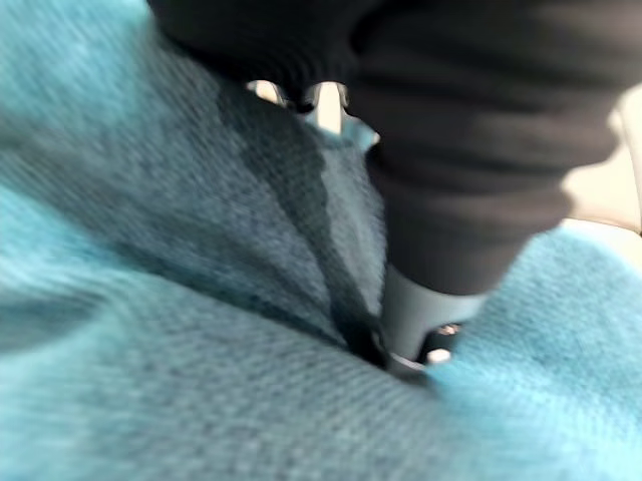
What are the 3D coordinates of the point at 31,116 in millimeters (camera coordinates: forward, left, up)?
(87, 86, 38)

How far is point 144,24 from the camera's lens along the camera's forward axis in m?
0.091

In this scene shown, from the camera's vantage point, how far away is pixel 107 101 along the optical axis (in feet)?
0.303

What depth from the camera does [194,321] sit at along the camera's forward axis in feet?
0.248

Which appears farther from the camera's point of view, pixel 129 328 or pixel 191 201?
pixel 191 201

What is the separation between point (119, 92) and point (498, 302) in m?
0.136

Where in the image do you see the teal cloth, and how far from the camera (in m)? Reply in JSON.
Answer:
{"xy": [201, 381], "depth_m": 0.064}

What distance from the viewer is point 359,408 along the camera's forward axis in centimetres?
7.4

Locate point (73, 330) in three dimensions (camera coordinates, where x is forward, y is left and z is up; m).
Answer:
(0.068, 0.057, -0.018)

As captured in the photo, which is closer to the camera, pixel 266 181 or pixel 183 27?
pixel 183 27

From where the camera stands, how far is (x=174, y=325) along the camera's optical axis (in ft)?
0.239

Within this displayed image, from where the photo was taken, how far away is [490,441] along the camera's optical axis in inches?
3.06

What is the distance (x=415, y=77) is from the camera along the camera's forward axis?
0.051 meters

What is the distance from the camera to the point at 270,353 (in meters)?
0.076

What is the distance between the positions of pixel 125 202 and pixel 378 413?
0.094 metres

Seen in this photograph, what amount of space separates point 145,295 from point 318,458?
0.057 meters

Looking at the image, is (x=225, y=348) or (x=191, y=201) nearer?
(x=225, y=348)
